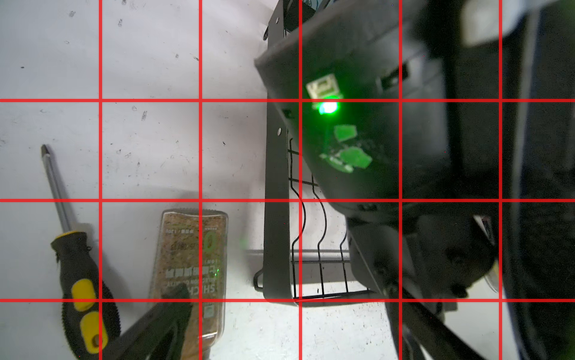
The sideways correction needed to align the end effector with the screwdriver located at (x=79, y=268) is 14 centimeters to the left.
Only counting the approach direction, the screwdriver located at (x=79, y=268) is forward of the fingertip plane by 4 centimeters.
